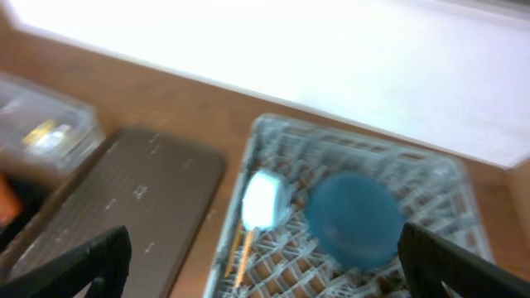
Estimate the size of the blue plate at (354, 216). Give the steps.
Actual size: about 17.7 cm
Edges: (320, 247), (390, 194)
Size in the image = sqrt((390 - 320)^2 + (247 - 194)^2) = 88 px
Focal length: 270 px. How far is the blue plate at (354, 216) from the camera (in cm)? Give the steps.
Distance from the camera = focal length * actual size / size in the image = 270 * 17.7 / 88 = 54.3 cm
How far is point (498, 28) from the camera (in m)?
0.519
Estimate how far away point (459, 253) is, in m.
0.069
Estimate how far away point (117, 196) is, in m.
0.585
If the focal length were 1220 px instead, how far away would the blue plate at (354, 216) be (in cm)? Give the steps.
Distance from the camera = focal length * actual size / size in the image = 1220 * 17.7 / 88 = 245.4 cm
